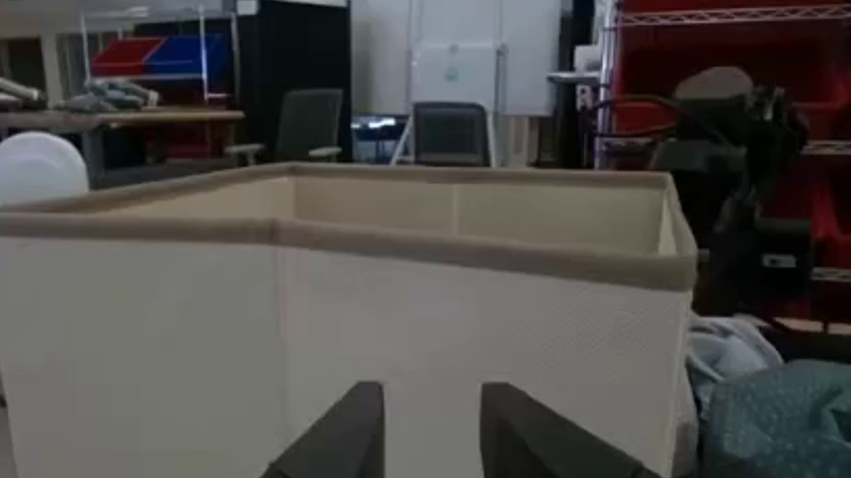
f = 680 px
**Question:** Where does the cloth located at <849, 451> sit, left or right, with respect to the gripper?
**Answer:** Right.

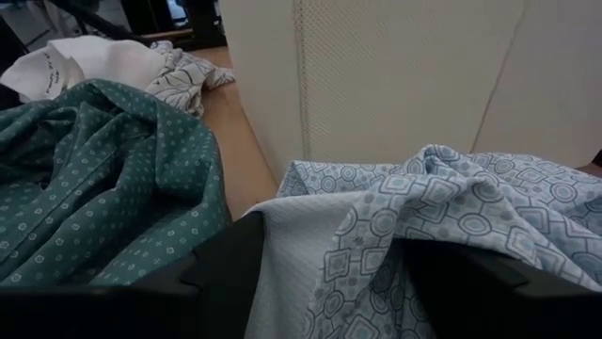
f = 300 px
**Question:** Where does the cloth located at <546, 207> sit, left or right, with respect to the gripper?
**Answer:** Right.

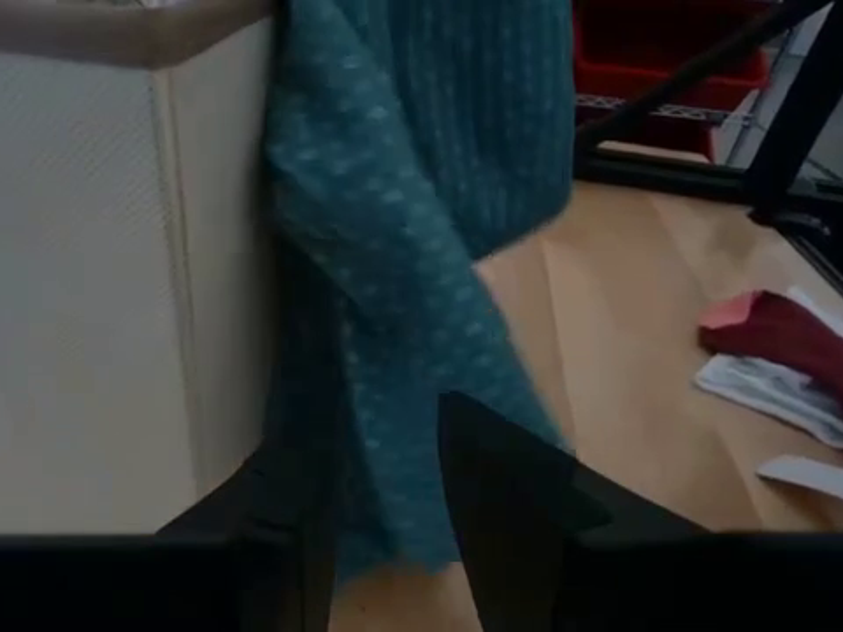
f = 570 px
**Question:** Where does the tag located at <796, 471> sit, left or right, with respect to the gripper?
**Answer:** Right.

